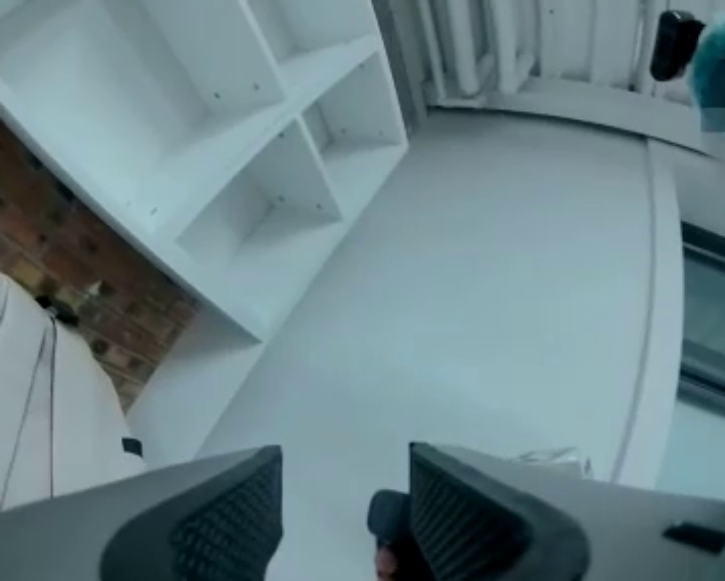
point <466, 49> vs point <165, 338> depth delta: 30 cm.
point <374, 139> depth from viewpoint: 83 cm.
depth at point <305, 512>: 67 cm.
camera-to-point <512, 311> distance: 81 cm.
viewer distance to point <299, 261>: 65 cm.
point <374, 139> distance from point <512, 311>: 62 cm.
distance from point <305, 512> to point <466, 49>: 163 cm.
